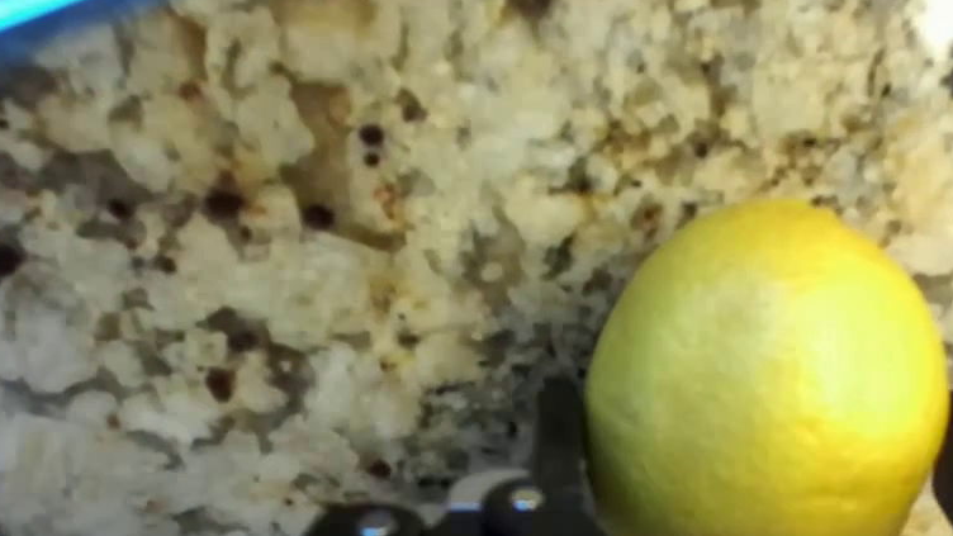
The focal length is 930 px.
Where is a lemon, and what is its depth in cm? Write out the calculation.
Position in the image: (771, 363)
Endpoints: (616, 306), (913, 499)
Span in the image = √((913 − 616)² + (499 − 306)²) = 354 px
Actual span ≈ 5.4 cm
Distance from the camera = focal length × actual span ÷ span in the image = 930 × 5.4 ÷ 354 = 14.2 cm
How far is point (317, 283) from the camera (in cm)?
16.6
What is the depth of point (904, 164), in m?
0.175
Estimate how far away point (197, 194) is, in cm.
15.6
